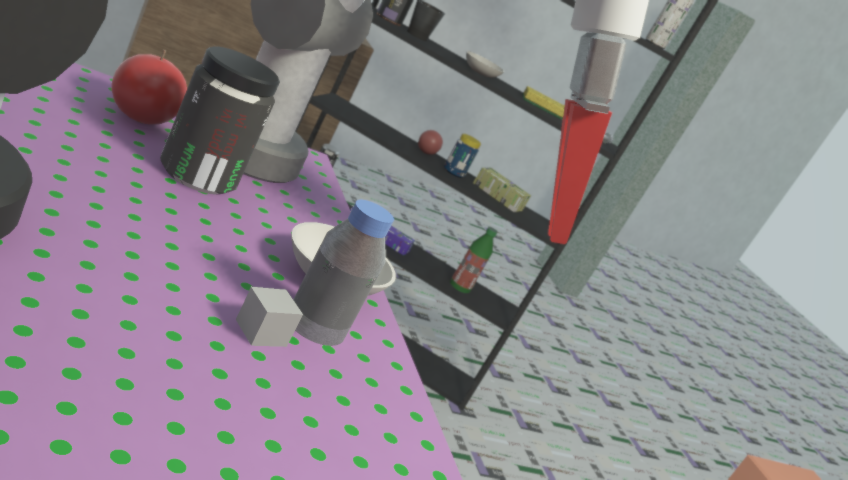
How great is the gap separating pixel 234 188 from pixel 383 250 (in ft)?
0.713

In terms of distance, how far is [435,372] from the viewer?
230.5 centimetres

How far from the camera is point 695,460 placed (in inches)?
104.22

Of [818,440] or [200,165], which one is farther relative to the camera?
[818,440]

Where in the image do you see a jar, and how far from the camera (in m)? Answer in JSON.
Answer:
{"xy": [219, 121], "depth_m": 0.687}

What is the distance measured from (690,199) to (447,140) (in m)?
1.750

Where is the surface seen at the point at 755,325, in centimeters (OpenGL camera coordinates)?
(183.3, -47.3, -449.3)

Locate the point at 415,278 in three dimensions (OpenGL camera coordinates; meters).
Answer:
(-0.030, -0.135, -2.845)

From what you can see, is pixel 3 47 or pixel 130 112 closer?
pixel 3 47

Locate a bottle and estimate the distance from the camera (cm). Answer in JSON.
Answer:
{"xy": [343, 274], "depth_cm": 57.1}

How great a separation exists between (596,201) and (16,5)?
3110 millimetres

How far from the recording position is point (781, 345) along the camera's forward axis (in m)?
4.389

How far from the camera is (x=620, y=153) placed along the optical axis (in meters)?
1.944

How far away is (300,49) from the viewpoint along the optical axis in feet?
2.483

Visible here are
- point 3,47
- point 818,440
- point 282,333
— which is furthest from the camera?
point 818,440

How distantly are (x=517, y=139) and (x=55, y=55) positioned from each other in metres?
3.572

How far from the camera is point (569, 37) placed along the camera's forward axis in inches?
148.10

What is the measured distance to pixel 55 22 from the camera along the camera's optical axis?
462 mm

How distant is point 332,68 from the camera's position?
2.529 metres
